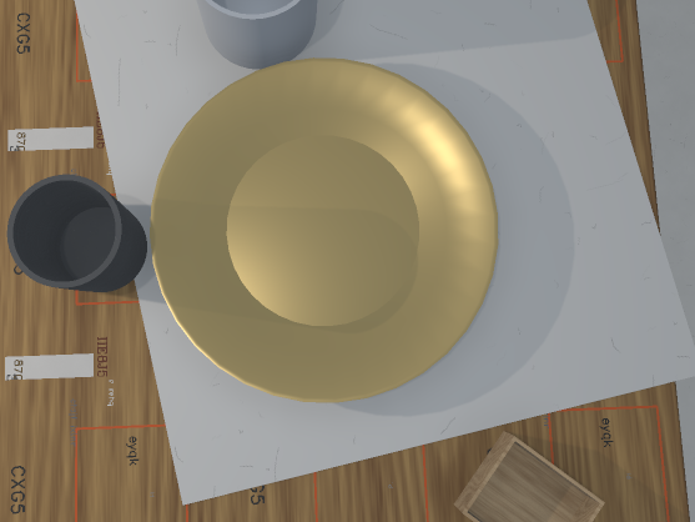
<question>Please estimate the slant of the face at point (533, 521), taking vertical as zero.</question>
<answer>roughly 90 deg</answer>
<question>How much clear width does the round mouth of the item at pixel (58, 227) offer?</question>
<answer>roughly 60 mm</answer>
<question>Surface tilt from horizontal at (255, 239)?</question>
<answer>roughly 0 deg</answer>
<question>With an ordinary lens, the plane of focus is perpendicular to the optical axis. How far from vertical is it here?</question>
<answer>roughly 83 deg</answer>
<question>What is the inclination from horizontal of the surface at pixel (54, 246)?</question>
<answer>roughly 87 deg</answer>
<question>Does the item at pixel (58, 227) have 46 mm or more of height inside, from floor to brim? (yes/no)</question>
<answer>yes</answer>
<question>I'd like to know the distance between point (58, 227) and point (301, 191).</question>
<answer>roughly 169 mm</answer>
